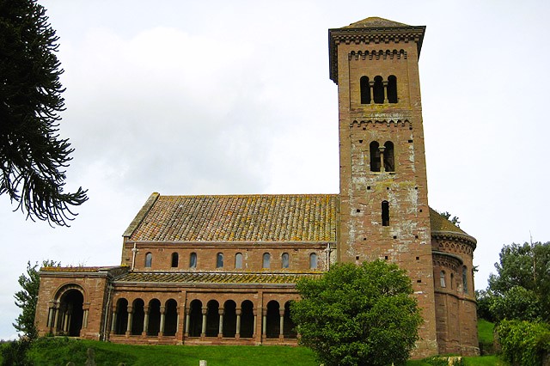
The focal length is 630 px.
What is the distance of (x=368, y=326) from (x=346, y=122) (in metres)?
19.7

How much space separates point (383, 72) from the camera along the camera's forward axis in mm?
51344

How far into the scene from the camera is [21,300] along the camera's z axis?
2589 inches

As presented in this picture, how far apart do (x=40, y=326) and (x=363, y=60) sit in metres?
32.6

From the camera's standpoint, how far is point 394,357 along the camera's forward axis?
3469cm

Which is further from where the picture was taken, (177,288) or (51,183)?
(177,288)

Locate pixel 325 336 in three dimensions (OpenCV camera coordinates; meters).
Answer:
(2.75, 8.40, 34.62)

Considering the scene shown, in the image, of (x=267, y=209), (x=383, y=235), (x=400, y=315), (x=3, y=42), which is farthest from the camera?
(x=267, y=209)

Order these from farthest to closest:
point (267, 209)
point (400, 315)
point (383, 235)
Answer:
point (267, 209)
point (383, 235)
point (400, 315)

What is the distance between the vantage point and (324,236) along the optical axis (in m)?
52.9

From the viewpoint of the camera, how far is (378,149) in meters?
49.6

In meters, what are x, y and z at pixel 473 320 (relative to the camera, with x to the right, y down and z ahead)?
(15.56, 10.84, 49.69)

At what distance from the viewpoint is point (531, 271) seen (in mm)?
74688

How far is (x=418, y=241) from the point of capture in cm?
4638

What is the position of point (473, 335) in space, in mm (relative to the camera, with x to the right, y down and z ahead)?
(15386, 11797, 48906)

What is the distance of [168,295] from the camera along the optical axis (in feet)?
162

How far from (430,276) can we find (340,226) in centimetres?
741

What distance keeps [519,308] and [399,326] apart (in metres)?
30.6

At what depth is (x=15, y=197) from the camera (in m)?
19.0

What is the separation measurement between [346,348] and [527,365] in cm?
1282

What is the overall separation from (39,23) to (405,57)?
122ft

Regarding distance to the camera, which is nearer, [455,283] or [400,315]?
[400,315]

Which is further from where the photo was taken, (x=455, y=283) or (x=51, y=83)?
(x=455, y=283)
